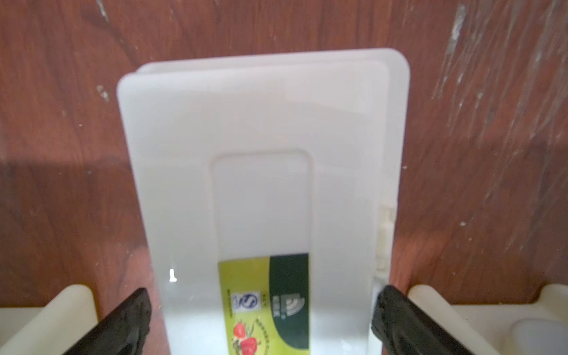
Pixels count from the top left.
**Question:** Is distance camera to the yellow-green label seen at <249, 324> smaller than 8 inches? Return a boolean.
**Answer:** true

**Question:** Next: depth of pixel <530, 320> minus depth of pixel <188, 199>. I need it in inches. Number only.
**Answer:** 1.6

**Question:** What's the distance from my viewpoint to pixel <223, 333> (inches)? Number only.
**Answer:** 3.7

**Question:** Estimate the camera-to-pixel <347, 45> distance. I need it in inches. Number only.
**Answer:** 3.6

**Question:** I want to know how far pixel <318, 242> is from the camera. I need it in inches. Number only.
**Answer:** 3.6

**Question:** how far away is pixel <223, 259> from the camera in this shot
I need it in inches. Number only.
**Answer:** 3.4

